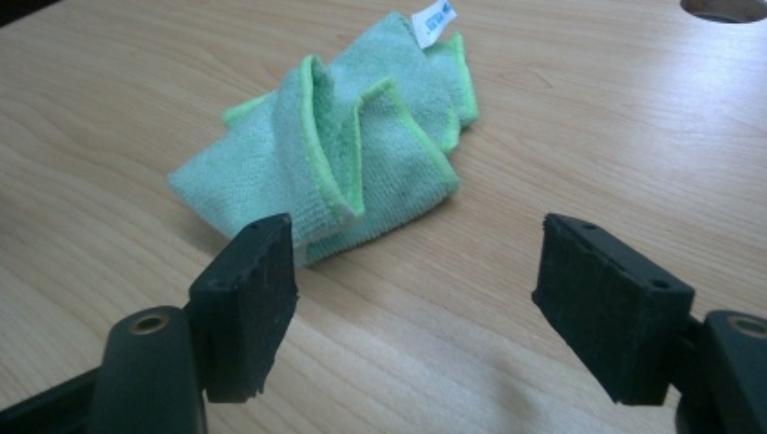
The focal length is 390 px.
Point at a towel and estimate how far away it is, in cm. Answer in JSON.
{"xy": [395, 93], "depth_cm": 17.2}
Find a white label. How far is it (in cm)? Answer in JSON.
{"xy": [438, 20], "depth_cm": 24.6}
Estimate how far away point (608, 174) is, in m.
0.18
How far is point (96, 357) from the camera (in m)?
0.15
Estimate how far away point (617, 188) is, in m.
0.17
